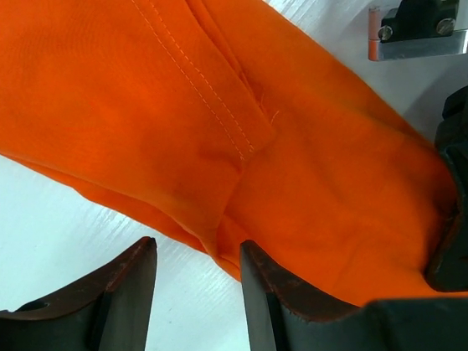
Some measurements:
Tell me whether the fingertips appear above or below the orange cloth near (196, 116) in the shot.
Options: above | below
below
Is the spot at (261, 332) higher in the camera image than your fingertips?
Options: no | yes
no
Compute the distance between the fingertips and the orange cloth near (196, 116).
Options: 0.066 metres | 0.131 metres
0.066 metres
